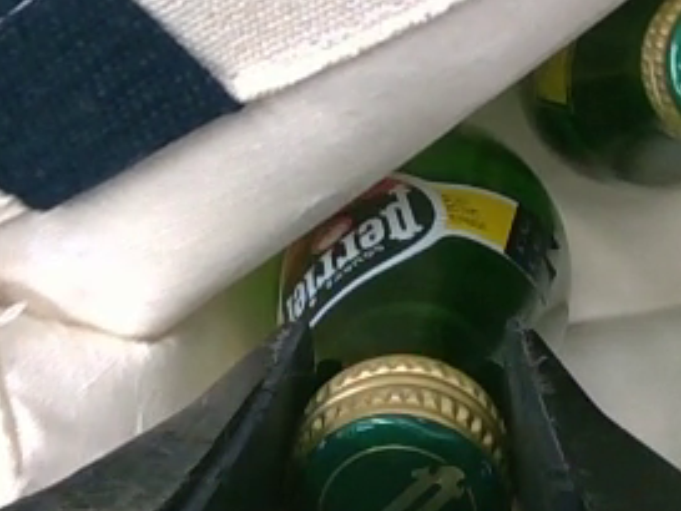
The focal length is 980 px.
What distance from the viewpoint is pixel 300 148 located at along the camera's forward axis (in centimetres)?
13.2

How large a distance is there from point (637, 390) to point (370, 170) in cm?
18.8

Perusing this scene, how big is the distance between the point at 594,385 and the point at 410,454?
20.7 centimetres

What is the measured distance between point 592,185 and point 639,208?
0.70 inches

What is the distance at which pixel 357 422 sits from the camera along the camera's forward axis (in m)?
0.114

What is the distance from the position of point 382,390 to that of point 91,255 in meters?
0.053

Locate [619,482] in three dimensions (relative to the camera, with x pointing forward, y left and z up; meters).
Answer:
(0.084, -0.024, -0.020)

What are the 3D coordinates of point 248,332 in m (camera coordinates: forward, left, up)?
(0.198, 0.018, -0.015)

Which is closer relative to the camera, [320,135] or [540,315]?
[320,135]

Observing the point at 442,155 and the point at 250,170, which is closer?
the point at 250,170

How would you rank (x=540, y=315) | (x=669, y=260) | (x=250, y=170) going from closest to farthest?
(x=250, y=170), (x=540, y=315), (x=669, y=260)

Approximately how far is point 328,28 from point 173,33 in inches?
0.70

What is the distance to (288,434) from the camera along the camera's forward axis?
128 mm

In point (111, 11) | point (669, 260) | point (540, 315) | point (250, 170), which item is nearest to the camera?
point (111, 11)

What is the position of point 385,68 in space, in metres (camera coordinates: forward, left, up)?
(0.122, -0.006, 0.023)

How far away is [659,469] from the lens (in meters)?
0.088

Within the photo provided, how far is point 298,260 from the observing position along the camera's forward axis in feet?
0.596

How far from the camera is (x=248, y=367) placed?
125mm

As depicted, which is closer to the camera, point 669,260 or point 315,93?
point 315,93

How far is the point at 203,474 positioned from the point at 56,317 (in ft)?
0.236

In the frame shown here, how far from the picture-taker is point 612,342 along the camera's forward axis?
0.321m

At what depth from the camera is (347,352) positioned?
14.5cm

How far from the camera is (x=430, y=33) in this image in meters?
0.118
